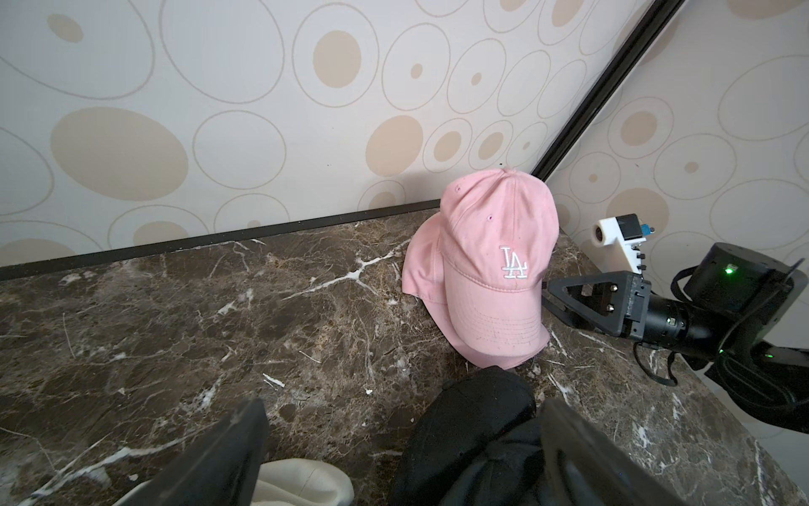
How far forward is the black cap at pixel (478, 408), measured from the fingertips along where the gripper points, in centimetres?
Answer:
Roughly 11.7 cm.
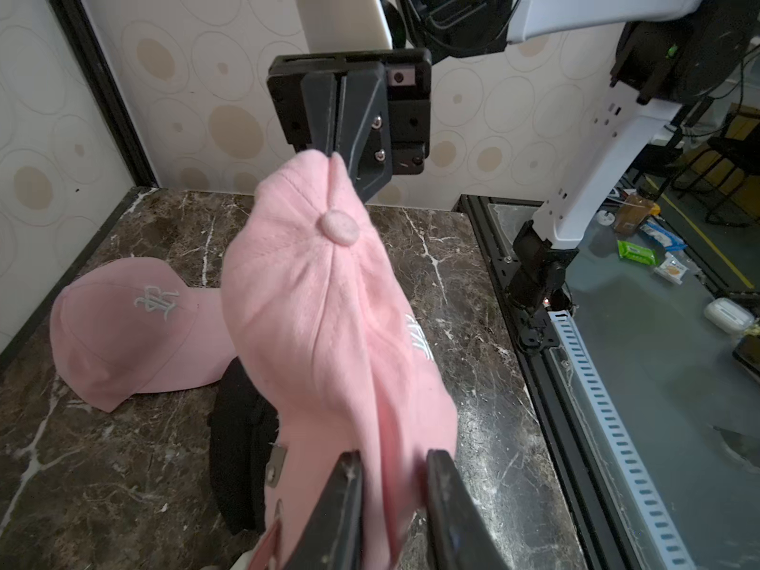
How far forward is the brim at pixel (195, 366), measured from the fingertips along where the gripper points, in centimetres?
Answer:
Roughly 26.6 cm.
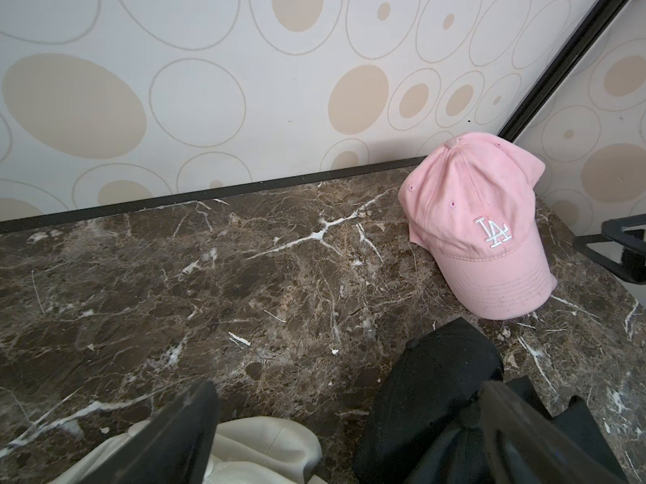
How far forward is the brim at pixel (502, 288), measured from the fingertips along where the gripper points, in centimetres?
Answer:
Roughly 21.8 cm.
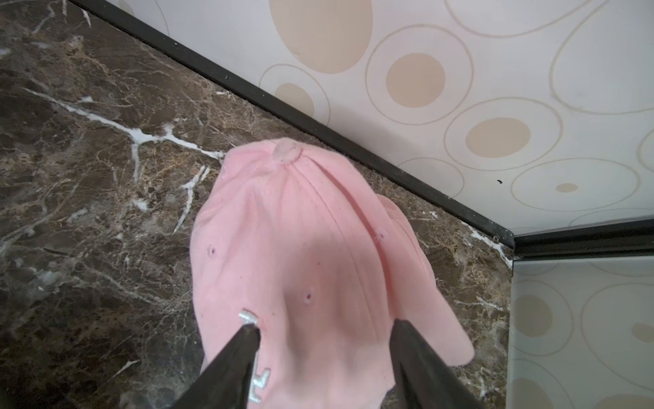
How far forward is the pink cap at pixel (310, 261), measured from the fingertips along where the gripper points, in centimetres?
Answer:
Roughly 2.4 cm.
